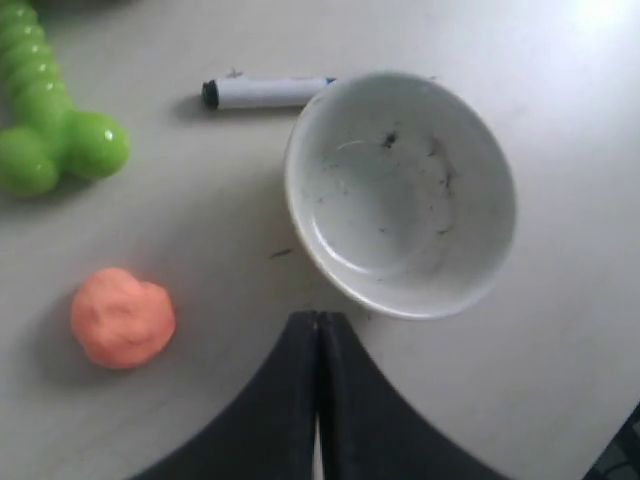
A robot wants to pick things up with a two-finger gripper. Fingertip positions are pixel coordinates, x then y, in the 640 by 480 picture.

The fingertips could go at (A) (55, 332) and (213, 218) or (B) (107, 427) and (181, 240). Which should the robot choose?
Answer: B

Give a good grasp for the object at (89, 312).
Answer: [[61, 368], [183, 274]]

